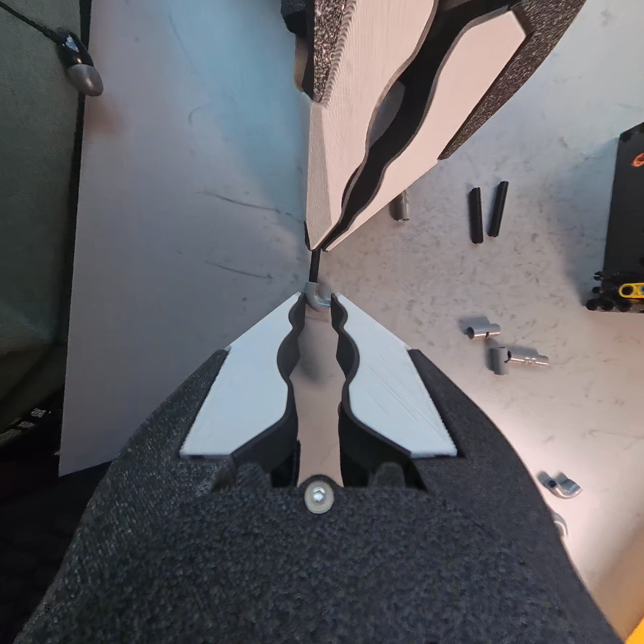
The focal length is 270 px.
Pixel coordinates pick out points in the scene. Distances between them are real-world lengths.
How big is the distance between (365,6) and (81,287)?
17.4 cm

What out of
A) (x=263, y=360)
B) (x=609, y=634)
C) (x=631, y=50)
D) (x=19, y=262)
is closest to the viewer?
(x=609, y=634)

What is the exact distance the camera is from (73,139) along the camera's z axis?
137mm

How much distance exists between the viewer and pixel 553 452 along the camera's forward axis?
0.17 m

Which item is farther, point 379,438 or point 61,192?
point 61,192

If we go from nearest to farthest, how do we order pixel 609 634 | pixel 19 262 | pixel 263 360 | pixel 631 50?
pixel 609 634 → pixel 263 360 → pixel 19 262 → pixel 631 50

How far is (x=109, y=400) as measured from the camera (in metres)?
0.15

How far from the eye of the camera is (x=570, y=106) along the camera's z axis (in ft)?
0.52

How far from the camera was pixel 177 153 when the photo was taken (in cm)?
14.6

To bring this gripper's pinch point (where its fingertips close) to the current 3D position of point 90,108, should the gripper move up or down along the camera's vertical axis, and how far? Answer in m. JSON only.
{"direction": "up", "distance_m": 0.097}

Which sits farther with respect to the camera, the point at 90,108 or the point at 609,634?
the point at 90,108

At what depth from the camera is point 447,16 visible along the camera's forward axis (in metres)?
0.09

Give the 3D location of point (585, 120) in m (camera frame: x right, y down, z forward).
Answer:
(0.154, -0.118, 0.158)

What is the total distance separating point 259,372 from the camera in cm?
8.5

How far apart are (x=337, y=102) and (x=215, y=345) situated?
0.13 m

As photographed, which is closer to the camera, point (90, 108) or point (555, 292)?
point (90, 108)

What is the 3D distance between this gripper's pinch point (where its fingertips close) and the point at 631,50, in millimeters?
229

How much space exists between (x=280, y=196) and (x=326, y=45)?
8.0 cm

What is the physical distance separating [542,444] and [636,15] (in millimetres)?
258

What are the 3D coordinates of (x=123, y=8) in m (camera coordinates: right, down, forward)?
(-0.101, -0.160, 0.138)

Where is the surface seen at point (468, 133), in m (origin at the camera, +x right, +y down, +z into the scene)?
(0.059, -0.076, 0.109)

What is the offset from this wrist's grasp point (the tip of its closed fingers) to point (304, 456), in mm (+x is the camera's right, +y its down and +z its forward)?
(-11, 96, 11)

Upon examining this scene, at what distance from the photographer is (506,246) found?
0.16 metres

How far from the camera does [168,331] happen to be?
0.501ft

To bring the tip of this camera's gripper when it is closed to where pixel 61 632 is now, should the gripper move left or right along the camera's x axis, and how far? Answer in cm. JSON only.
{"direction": "left", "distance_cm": 3.8}

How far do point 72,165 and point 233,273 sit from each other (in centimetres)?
9.5
